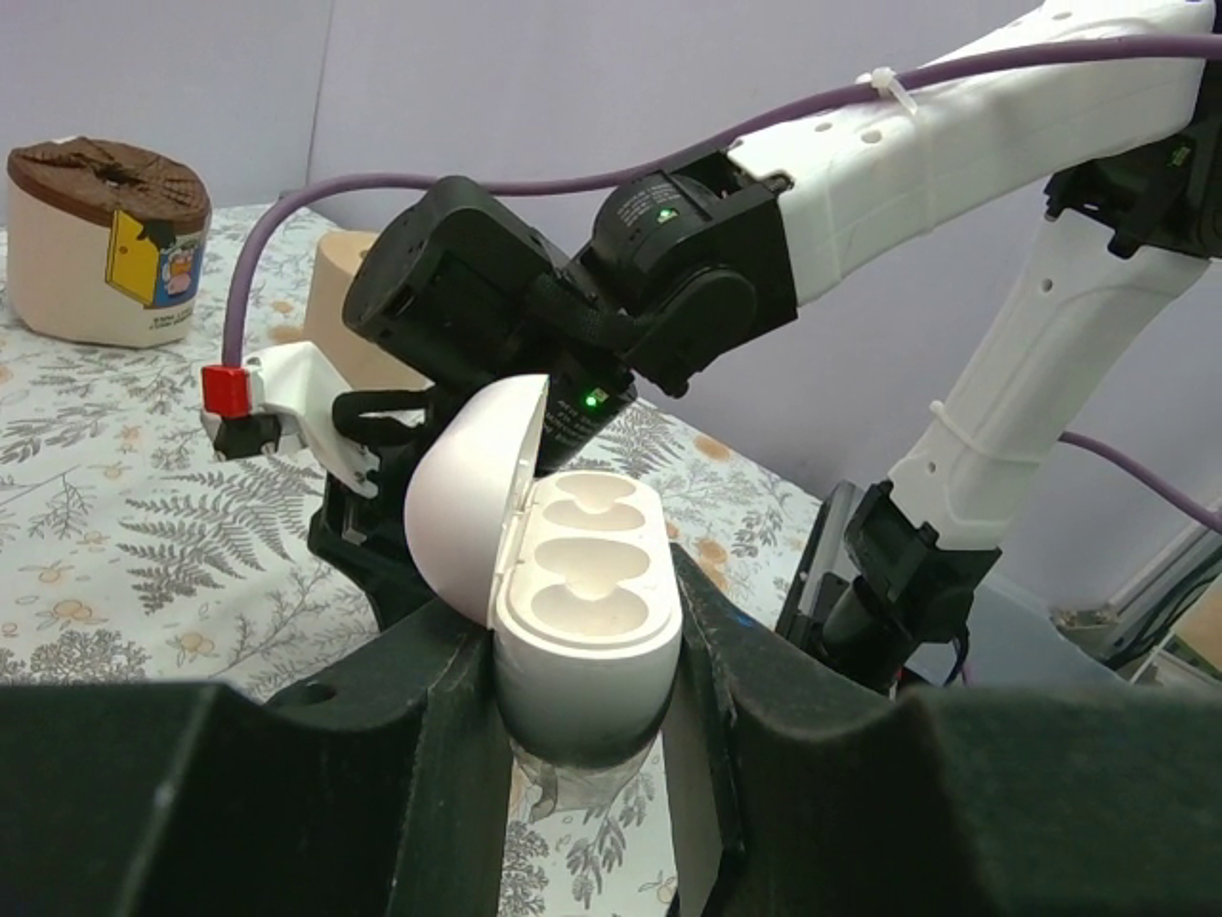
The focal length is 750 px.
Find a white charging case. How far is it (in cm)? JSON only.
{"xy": [554, 562], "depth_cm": 10.7}
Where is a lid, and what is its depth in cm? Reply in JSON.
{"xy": [468, 488], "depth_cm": 9.7}
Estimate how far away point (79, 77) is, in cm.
63.9
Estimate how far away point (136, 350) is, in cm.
55.3
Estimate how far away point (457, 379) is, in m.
0.291
